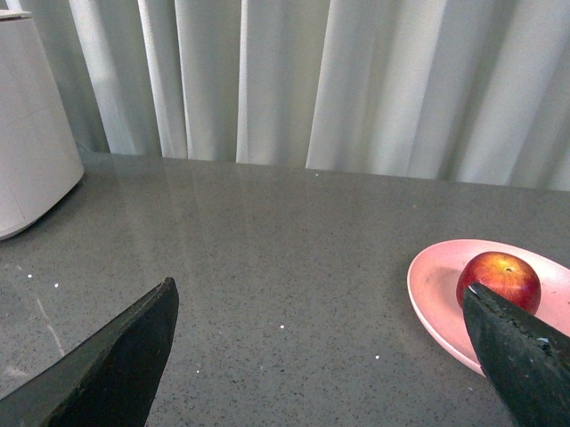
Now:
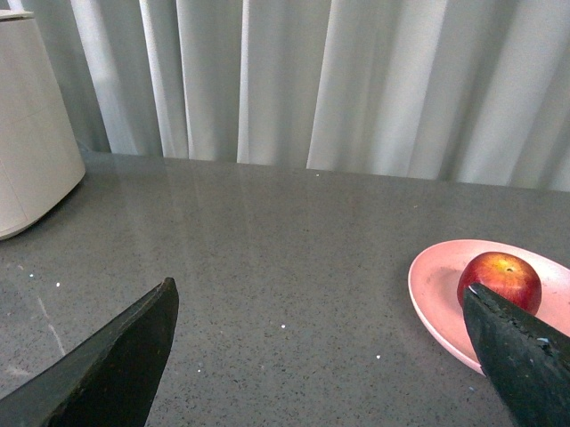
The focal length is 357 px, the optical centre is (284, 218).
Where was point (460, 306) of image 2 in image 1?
[460, 306]
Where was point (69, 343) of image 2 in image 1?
[67, 344]
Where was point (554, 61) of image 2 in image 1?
[553, 60]
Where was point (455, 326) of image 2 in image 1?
[455, 327]
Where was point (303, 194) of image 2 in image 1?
[302, 194]
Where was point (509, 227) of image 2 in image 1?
[509, 226]
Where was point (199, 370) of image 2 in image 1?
[197, 371]
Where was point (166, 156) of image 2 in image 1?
[164, 156]
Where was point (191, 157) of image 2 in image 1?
[189, 156]
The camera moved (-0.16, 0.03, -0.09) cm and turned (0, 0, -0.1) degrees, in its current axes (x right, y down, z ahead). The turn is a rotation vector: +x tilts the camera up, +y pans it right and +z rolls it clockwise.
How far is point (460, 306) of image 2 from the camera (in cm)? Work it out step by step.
Match in image 1: (460, 306)
Lens distortion: small
Corrected for the turn = (460, 306) rotated by (0, 0, 0.1) degrees = (460, 306)
Disparity in x = 460 - 460 = 0 px, too small to triangulate
Depth ≈ 40.4 cm
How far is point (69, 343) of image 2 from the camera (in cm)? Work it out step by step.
Match in image 1: (67, 344)
Lens distortion: small
Corrected for the turn = (67, 344) rotated by (0, 0, 0.1) degrees = (67, 344)
Disparity in x = 67 - 69 = -2 px, too small to triangulate
Depth ≈ 37.6 cm
